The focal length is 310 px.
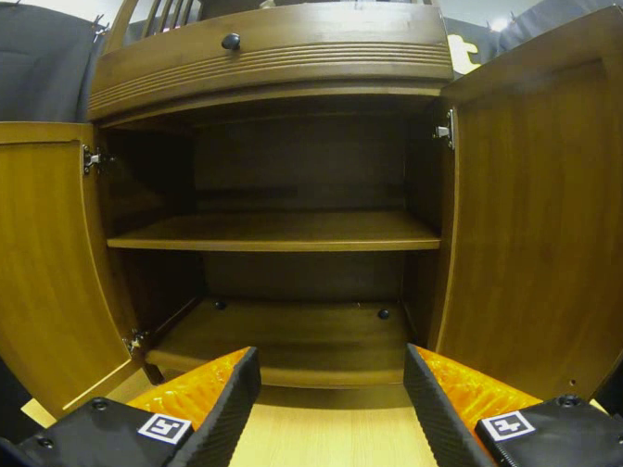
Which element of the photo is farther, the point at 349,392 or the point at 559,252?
the point at 349,392

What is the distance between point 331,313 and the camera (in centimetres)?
73.8

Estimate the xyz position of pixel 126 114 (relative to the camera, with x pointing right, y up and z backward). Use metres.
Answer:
(-0.288, 0.204, -0.357)

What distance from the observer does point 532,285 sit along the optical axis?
17.4cm

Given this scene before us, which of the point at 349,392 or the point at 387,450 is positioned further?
the point at 349,392

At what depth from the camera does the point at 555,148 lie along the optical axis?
137 mm

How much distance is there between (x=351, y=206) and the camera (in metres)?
0.71

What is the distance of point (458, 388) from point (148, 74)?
0.50 metres

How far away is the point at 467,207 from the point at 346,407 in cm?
51.9

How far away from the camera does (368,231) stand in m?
0.44

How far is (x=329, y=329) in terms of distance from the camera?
66.3cm

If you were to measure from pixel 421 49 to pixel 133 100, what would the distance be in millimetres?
405

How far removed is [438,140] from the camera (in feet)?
1.21

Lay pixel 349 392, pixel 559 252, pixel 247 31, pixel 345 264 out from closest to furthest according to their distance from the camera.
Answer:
pixel 559 252
pixel 247 31
pixel 349 392
pixel 345 264

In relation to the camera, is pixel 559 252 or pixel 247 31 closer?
pixel 559 252

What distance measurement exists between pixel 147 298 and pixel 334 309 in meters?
0.46

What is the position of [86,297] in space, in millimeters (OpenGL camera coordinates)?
(-367, -119, -369)

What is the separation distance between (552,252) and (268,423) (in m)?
0.59

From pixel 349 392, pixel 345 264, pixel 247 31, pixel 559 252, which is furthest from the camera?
pixel 345 264

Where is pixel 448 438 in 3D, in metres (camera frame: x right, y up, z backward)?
(0.045, -0.081, -0.070)

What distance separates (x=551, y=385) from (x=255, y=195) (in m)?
0.71

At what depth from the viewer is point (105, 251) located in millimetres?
423

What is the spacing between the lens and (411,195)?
0.61 m
